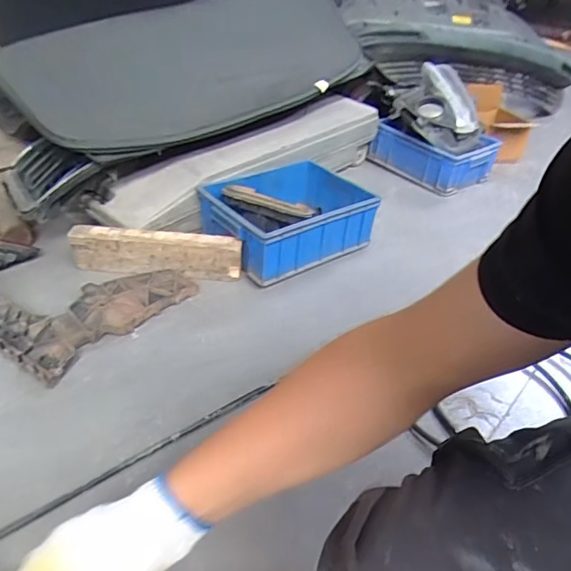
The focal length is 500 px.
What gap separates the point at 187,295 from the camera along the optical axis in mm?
1058

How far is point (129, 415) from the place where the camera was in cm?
81.0

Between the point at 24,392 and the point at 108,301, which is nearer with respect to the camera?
the point at 24,392

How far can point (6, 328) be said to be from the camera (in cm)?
92.4

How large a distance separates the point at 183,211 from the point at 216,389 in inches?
20.17

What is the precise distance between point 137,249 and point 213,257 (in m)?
0.17

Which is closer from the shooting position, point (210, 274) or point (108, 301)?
point (108, 301)

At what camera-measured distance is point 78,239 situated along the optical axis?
110.1cm

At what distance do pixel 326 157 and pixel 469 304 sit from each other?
120.2 centimetres

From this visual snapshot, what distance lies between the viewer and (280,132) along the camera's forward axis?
142.2cm

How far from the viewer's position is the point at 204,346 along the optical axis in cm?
95.8

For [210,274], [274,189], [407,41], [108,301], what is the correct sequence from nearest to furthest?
1. [108,301]
2. [210,274]
3. [274,189]
4. [407,41]

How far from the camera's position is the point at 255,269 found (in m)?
1.11

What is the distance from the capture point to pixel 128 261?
44.31 inches

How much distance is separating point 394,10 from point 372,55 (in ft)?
0.94

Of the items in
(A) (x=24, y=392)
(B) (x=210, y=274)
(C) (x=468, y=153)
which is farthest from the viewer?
(C) (x=468, y=153)

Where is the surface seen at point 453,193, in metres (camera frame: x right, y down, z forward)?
(0.519, -0.285, 1.546)

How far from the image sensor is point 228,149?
1333mm

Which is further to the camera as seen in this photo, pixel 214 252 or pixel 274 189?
pixel 274 189

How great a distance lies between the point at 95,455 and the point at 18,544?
0.15 metres

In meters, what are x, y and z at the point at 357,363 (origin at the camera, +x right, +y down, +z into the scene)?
(0.057, 0.062, 0.399)

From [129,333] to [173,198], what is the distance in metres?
0.38

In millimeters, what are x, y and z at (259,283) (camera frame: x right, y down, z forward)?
(-57, -5, 1111)
